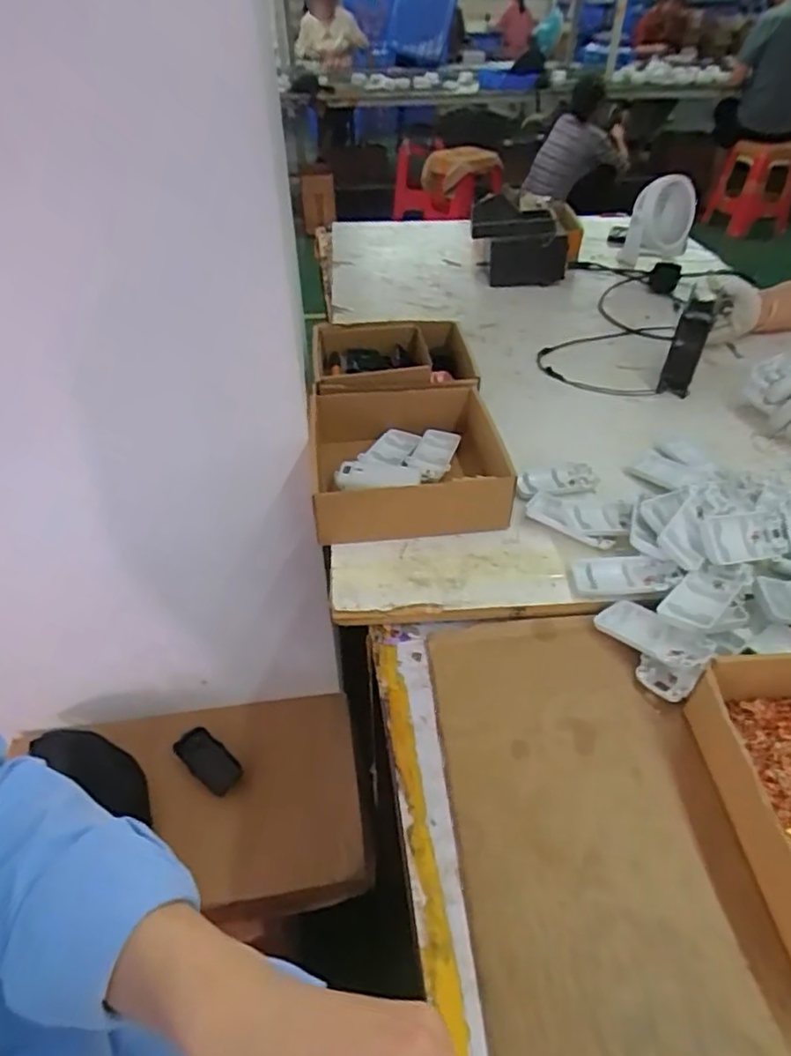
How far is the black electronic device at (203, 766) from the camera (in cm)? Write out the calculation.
Edges: (184, 733), (234, 789)
True size ≈ 10.9 cm
Apparent size = sqrt((234 - 184)^2 + (789 - 733)^2) = 75 px
Focal length ≈ 610 px
Distance = focal length * true size / apparent size = 610 * 10.9 / 75 = 88.7 cm
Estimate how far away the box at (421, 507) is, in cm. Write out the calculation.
Edges: (312, 468), (514, 469)
True size ≈ 22.9 cm
Apparent size = sqrt((514 - 312)^2 + (469 - 468)^2) = 202 px
Distance = focal length * true size / apparent size = 610 * 22.9 / 202 = 69.2 cm
